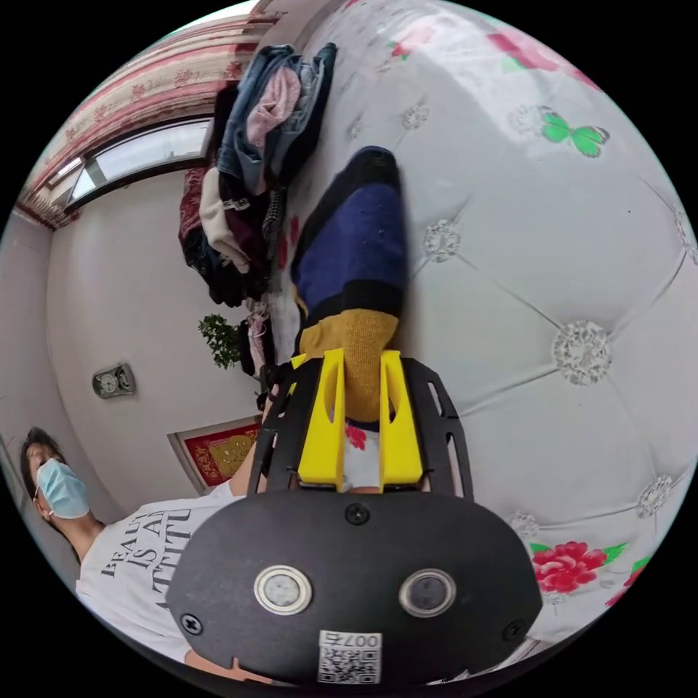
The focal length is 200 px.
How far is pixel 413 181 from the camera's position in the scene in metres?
0.12

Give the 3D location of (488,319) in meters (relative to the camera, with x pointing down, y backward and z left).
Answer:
(-0.021, -0.099, -0.079)

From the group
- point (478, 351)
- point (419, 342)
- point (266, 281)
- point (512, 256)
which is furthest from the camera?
point (266, 281)

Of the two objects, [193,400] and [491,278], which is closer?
[491,278]

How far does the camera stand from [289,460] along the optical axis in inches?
2.51

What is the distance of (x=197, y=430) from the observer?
1627mm

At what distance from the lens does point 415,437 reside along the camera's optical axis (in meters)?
0.07

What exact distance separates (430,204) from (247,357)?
1081mm

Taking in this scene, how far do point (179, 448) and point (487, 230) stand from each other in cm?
255.9

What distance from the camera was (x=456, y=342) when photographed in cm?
12.2

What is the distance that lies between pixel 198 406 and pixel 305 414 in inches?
83.31

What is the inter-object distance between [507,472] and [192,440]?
95.49 inches

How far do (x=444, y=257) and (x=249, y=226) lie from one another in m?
0.63

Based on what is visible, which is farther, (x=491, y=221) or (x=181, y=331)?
(x=181, y=331)

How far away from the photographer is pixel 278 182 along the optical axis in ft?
1.30

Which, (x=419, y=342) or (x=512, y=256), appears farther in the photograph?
(x=419, y=342)

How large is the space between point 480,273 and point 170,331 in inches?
80.41

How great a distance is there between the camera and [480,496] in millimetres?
108

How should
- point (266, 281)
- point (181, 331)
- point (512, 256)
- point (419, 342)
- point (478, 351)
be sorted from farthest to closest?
point (181, 331) > point (266, 281) > point (419, 342) > point (478, 351) > point (512, 256)

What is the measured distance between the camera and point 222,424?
68.50 inches

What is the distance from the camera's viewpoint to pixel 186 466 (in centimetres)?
156.3

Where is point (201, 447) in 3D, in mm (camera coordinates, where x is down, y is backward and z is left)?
(943, -1662, 1551)

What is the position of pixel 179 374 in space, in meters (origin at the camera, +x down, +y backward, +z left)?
(0.155, -1.452, 1.529)
